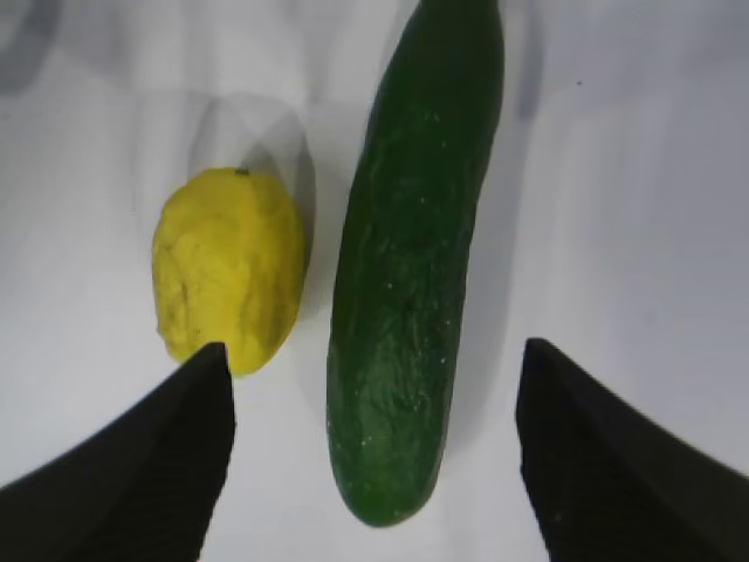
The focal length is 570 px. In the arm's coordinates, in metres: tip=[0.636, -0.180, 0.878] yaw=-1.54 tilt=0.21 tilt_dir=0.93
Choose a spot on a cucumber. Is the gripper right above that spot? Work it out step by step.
Cucumber: at (410, 294)
Where the gripper would land: (394, 305)
Offset right in the image: about 0.004 m
Offset up in the image: about 0.003 m
Image right, in the arm's axes = (cos(yaw), sin(yaw)) = (cos(-1.54), sin(-1.54)) = (0.031, -1.000)
Image up, in the arm's axes = (-sin(yaw), cos(yaw)) = (1.000, 0.031)
Move = offset right * image right + offset up * image up = 0.004 * (0.031, -1.000) + 0.003 * (1.000, 0.031) = (0.003, -0.004) m
Goal = tip + move = (0.636, -0.180) + (0.003, -0.004) = (0.639, -0.184) m
Length of the move = sqrt(0.003^2 + (-0.004)^2) = 0.005 m
Lined up (within 0.02 m)? 0.005 < 0.02, so yes
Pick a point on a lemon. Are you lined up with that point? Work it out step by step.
Lemon: at (228, 269)
Where the gripper would land: (394, 305)
Offset right in the image: about -0.048 m
Offset up in the image: about 0.008 m
Image right, in the arm's axes = (cos(yaw), sin(yaw)) = (cos(-1.54), sin(-1.54)) = (0.031, -1.000)
Image up, in the arm's axes = (-sin(yaw), cos(yaw)) = (1.000, 0.031)
Move = offset right * image right + offset up * image up = -0.048 * (0.031, -1.000) + 0.008 * (1.000, 0.031) = (0.007, 0.048) m
Goal = tip + move = (0.636, -0.180) + (0.007, 0.048) = (0.643, -0.132) m
Length of the move = sqrt(0.007^2 + 0.048^2) = 0.049 m
Lined up (within 0.02 m)? 0.049 >= 0.02, so no
